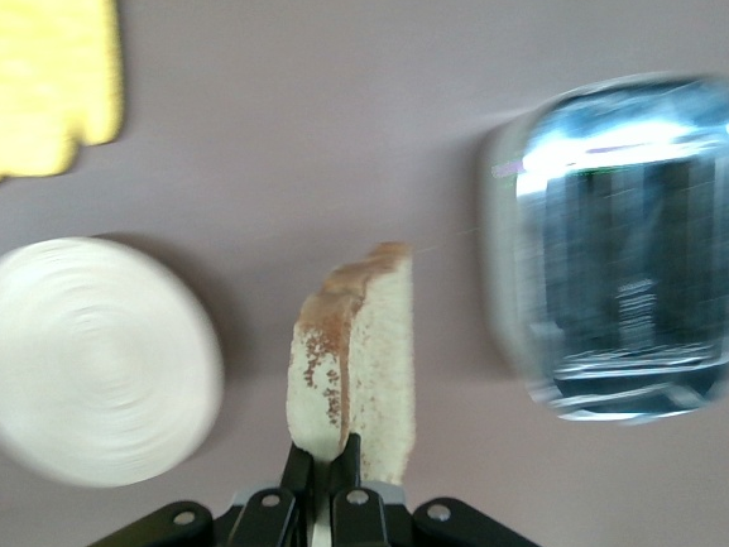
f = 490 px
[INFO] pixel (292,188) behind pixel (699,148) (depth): 205 mm
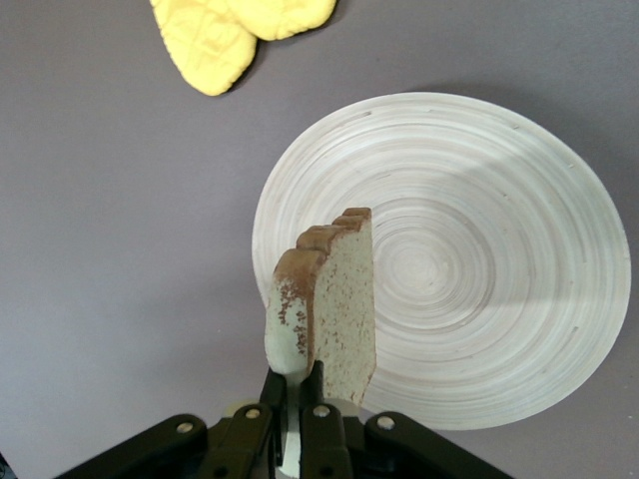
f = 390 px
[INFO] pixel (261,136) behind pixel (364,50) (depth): 66 mm
